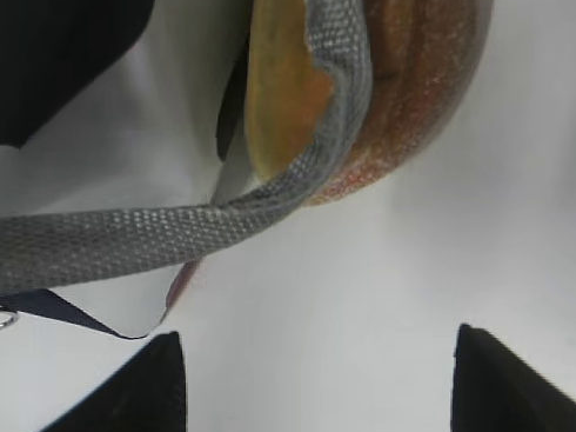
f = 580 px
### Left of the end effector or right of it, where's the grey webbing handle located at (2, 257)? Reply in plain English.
To grasp the grey webbing handle located at (2, 257), the jaws have to slide left.

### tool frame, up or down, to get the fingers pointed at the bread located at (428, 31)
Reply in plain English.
In the end effector's frame, the vertical direction toward the bread located at (428, 31) is up.

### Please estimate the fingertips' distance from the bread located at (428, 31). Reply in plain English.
The gap between the jaw tips and the bread located at (428, 31) is about 9.9 centimetres.

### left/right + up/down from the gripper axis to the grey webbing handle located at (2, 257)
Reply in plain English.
The in-plane displacement from the gripper axis to the grey webbing handle located at (2, 257) amounts to 6.2 centimetres left and 2.4 centimetres up.

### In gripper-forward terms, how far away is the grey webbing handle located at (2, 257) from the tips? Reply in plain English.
Counting only the direction the gripper points, the grey webbing handle located at (2, 257) is ahead of the jaw tips by 0.7 centimetres.

